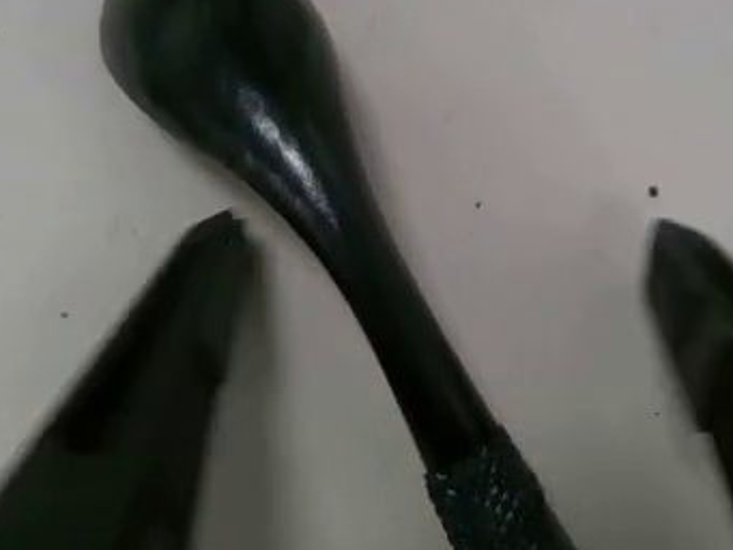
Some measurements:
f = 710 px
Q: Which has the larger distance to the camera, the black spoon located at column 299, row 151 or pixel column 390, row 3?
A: pixel column 390, row 3
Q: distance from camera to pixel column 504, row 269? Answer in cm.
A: 14.1 centimetres
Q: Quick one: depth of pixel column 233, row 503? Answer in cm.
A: 12.7 centimetres
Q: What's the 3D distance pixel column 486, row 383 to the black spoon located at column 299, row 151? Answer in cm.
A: 5.7 centimetres
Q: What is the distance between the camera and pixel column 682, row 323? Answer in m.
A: 0.107 metres
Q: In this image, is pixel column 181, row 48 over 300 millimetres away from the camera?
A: no
